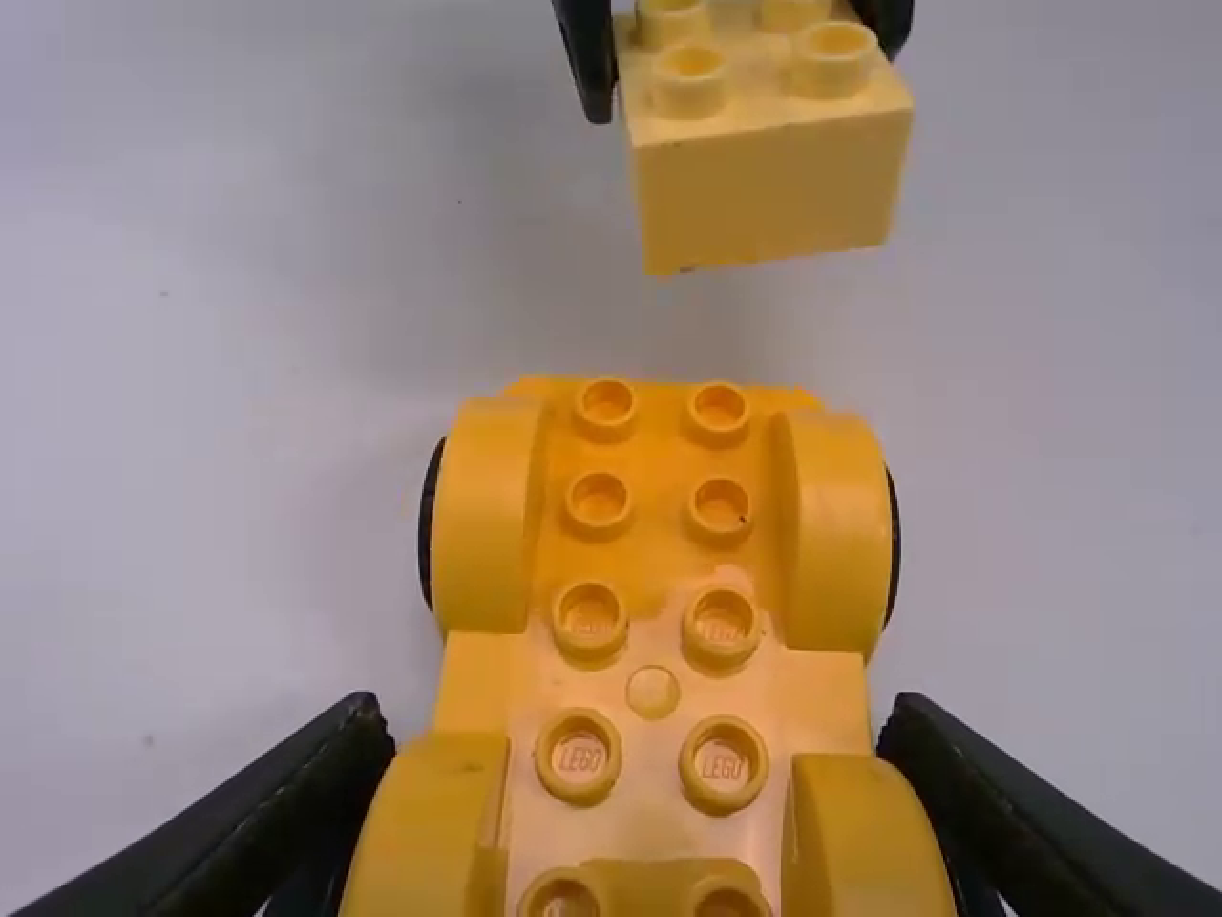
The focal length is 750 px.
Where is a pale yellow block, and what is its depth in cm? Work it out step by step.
Position in the image: (770, 193)
Opposite edges: (629, 141), (911, 103)
Span in pixels = sqrt((911 - 629)^2 + (141 - 103)^2) = 285 px
True span: about 3.1 cm
Depth = focal length * true span / span in pixels = 750 * 3.1 / 285 = 8.2 cm
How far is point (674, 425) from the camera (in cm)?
10.8
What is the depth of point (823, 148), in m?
0.083
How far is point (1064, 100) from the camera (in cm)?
19.4
